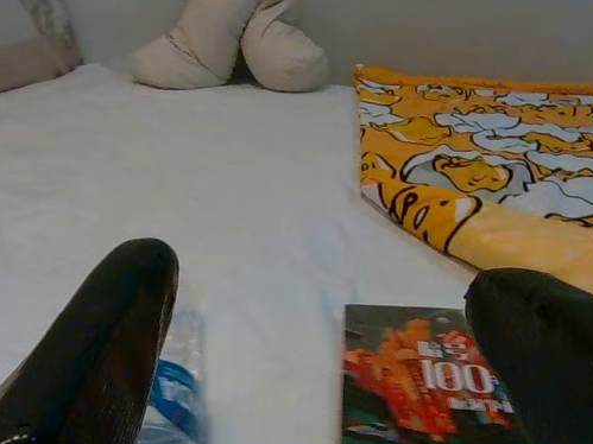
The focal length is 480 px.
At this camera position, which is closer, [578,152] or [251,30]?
[578,152]

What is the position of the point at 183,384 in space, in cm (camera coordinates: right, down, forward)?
(-6.3, 9.1, 26.5)

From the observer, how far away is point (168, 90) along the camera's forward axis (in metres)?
1.08

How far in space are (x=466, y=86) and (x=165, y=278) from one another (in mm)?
1158

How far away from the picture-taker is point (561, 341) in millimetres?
74

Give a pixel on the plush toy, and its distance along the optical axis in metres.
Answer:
[231,33], 1.094 metres

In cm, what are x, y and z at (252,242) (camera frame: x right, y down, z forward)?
(-4.4, 2.1, 48.4)

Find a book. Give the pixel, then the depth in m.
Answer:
[426, 435], 0.270 m

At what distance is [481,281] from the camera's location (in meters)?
0.10

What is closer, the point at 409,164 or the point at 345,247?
the point at 345,247

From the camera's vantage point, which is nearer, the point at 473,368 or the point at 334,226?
the point at 473,368

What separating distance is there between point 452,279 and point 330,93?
2.485ft

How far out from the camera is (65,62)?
124.6 cm

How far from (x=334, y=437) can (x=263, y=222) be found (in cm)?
28.7

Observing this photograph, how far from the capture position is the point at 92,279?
82 millimetres

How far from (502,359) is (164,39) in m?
1.18

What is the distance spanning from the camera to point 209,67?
1116 millimetres

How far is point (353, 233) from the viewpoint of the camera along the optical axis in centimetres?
50.6

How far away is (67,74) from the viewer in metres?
1.24

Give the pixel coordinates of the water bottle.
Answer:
[169, 435]
